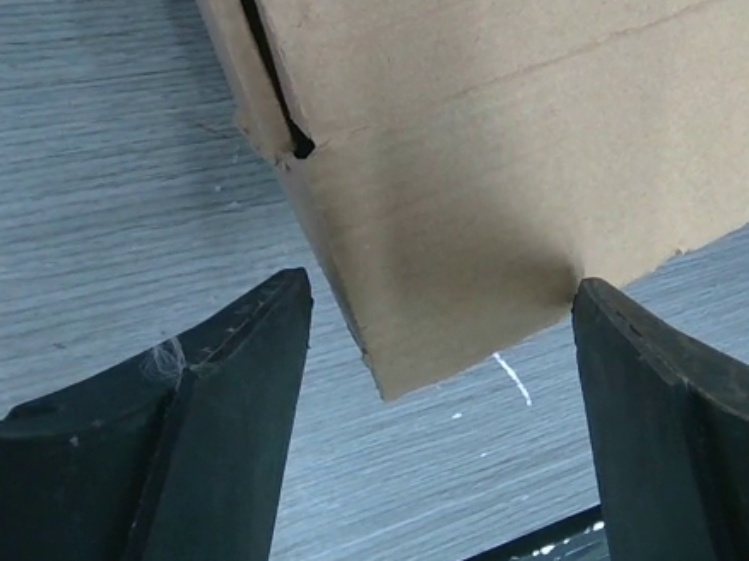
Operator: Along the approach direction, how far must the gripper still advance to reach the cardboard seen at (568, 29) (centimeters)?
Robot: 3.3
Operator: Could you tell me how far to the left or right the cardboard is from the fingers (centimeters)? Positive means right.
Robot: 2.7
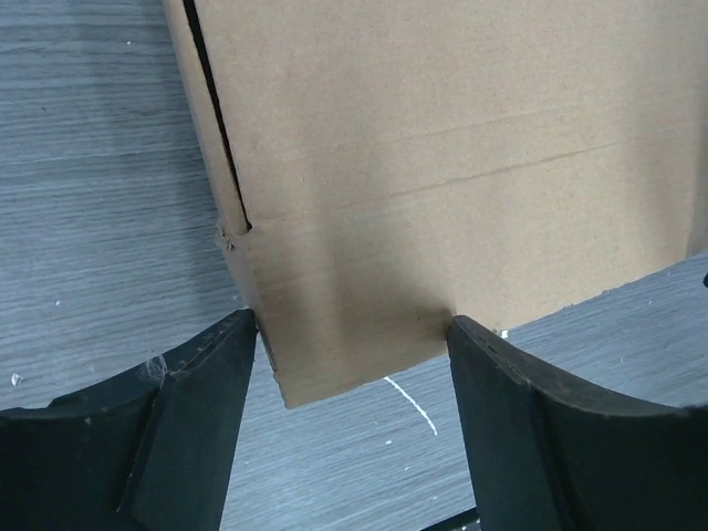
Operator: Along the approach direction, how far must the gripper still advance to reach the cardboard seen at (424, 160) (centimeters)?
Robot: 3.5
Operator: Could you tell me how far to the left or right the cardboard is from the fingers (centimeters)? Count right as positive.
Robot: 2.5
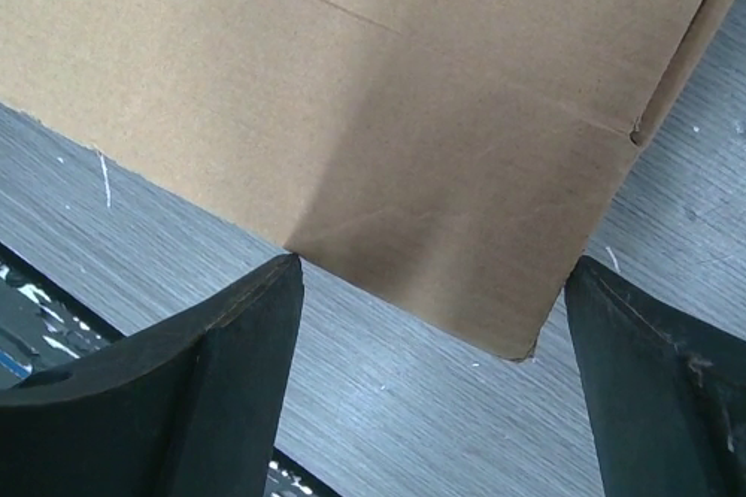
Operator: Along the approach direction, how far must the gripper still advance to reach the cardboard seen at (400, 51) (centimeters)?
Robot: 2.0
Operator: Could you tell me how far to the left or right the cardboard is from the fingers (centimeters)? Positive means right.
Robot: -0.5
